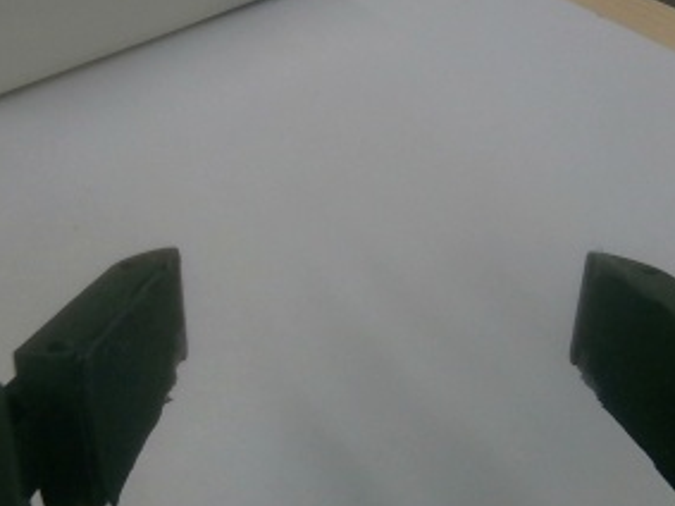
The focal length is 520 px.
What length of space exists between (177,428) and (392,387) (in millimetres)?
80

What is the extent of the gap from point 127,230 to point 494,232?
6.71 inches

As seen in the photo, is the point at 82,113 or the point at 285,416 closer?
the point at 285,416

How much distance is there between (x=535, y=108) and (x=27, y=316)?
278 mm

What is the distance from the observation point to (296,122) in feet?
0.93

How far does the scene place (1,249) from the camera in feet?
0.76

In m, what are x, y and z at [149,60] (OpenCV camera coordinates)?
(-0.117, -0.119, 0.316)

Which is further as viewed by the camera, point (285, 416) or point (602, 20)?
point (602, 20)

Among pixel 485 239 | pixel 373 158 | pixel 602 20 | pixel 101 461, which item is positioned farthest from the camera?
pixel 602 20

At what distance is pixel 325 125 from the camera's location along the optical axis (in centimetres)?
28.4

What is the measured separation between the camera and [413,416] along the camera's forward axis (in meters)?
0.19

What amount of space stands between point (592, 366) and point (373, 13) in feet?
1.04

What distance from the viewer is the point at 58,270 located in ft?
0.74

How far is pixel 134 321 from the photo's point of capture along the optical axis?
2.98 inches

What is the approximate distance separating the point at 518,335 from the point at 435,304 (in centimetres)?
3.5

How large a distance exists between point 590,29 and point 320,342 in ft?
0.95

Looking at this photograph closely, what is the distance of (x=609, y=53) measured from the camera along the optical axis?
0.33m

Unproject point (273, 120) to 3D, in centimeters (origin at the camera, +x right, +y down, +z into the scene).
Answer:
(-3.6, -7.3, 28.6)

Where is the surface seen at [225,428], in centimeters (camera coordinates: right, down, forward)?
(-4.0, 6.3, 18.8)

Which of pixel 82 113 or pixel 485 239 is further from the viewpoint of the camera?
pixel 82 113

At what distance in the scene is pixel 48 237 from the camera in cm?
23.6

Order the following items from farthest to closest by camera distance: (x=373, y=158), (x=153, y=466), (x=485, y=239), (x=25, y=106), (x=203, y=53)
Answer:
(x=203, y=53) > (x=25, y=106) > (x=373, y=158) > (x=485, y=239) > (x=153, y=466)

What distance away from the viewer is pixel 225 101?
0.29 metres
